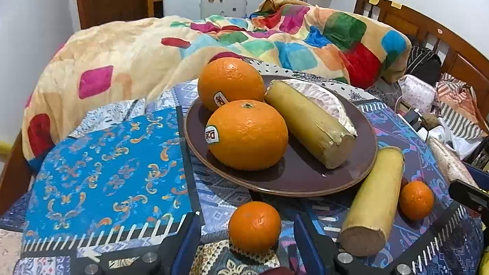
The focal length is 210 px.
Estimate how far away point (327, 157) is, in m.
0.157
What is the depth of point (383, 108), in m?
0.272
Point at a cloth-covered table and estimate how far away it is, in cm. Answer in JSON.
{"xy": [111, 176], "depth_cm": 16.3}
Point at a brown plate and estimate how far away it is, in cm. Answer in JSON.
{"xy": [282, 187], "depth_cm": 14.8}
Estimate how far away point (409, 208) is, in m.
0.139
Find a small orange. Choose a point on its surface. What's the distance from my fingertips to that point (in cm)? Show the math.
Where the fingertips would meet: at (247, 218), depth ≈ 13.1 cm
Small orange: at (254, 227), depth ≈ 11.7 cm
Forward = object depth − fingertip depth = 11.7 − 13.1 = -1.4 cm
Right of the fingertips ≈ 0.4 cm
Down from the fingertips ≈ 0.2 cm
Distance = √(forward² + right² + down²) = √((-1.4)² + 0.4² + 0.2²) = 1.5 cm
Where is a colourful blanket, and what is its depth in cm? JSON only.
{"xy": [282, 36], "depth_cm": 54.4}
